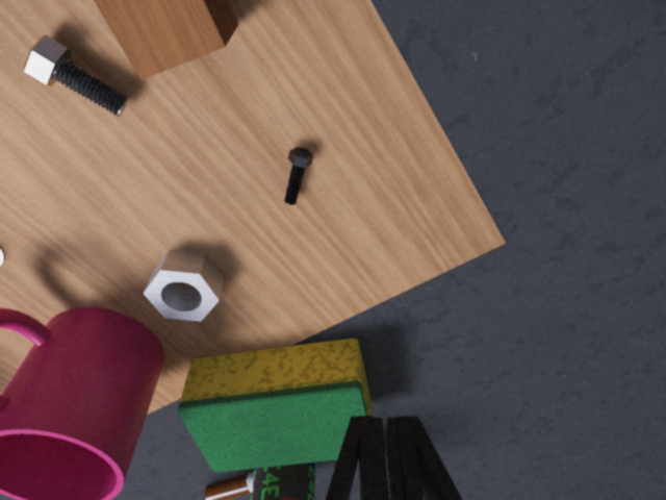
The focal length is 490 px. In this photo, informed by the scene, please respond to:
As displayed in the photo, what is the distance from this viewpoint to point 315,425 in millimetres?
276

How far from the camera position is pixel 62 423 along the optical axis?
0.217 meters

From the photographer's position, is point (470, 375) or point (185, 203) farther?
point (470, 375)

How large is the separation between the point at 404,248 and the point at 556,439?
21.4 cm

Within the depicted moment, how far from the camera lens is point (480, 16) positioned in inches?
7.27

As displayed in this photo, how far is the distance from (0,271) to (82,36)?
139mm

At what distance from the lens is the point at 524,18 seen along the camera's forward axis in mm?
185

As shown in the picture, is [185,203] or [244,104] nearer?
[244,104]

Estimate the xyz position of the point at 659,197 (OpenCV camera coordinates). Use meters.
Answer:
(0.155, -0.025, 0.233)

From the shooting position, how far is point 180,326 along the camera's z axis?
11.06 inches

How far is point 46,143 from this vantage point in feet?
0.698

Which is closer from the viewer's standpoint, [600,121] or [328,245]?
[600,121]

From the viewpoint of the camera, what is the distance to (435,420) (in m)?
0.339

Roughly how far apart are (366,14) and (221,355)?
0.666 feet

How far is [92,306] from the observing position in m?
0.271

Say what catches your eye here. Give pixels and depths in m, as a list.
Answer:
- bolt [297, 172]: 0.215 m
- mug [78, 401]: 0.227 m
- battery [230, 488]: 0.370 m
- nut [181, 297]: 0.258 m
- sponge [275, 404]: 0.264 m
- block [168, 30]: 0.156 m

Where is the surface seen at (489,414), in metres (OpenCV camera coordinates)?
(0.107, 0.112, 0.336)

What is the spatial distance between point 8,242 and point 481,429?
1.031ft
